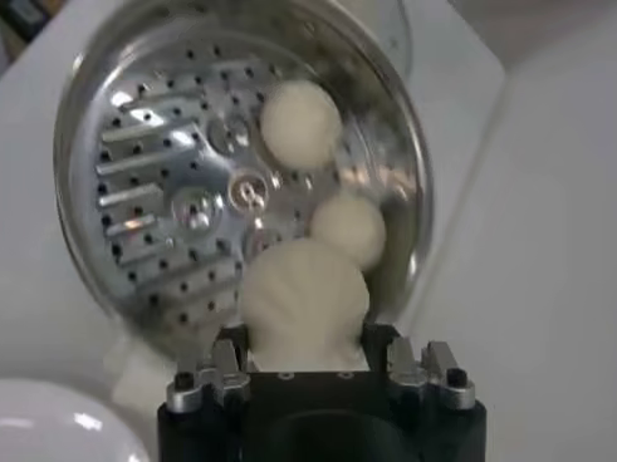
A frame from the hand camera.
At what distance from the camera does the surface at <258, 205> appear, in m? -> That's 0.369 m.
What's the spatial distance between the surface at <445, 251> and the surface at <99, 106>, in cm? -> approx 54.5 cm
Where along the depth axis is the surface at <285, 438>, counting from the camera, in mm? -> The camera is 130 mm from the surface at <285, 438>.
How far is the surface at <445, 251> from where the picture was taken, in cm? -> The camera is 67.7 cm from the surface at <445, 251>.
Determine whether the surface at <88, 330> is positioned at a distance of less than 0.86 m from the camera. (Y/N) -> Y
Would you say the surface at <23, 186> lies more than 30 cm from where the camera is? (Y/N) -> Y
